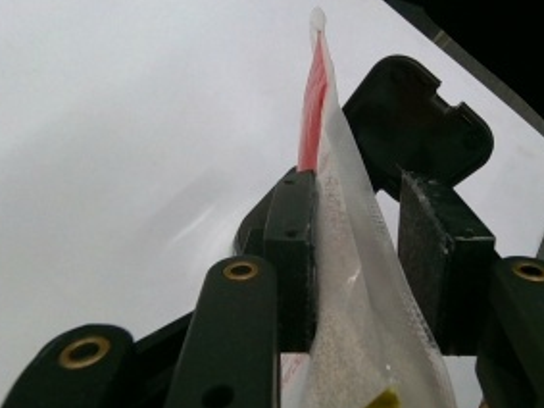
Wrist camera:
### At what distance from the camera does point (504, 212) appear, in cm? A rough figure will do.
It's roughly 37 cm from the lens.

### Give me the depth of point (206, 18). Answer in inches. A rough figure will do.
Looks like 14 in.

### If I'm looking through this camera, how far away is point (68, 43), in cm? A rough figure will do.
About 33 cm from the camera.

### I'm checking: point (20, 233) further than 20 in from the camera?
no

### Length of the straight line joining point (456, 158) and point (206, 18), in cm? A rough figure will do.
It comes to 26 cm.

